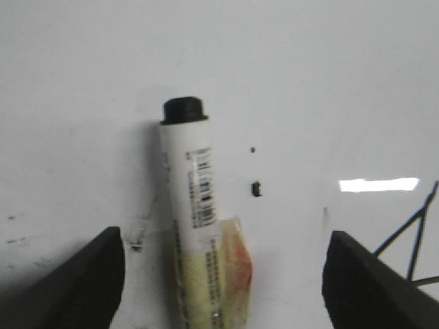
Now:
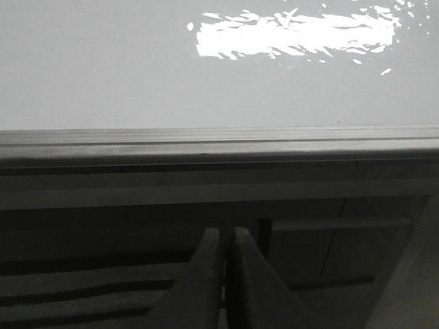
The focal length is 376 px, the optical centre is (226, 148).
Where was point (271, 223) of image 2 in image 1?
out of view
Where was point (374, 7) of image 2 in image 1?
out of view
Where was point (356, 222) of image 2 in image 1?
out of view
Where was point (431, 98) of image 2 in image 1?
out of view
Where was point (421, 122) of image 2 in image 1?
out of view
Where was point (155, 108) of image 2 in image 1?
out of view
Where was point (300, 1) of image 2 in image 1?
out of view
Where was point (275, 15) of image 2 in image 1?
out of view
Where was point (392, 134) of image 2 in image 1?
out of view
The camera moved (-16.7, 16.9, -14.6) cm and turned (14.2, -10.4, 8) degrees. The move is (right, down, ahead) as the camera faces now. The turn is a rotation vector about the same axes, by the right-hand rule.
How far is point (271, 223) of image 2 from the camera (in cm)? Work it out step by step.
Match in image 1: out of view, so can't triangulate
Estimated depth ≈ 35.1 cm
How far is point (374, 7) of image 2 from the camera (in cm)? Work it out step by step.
Match in image 1: out of view, so can't triangulate
Estimated depth ≈ 27.3 cm
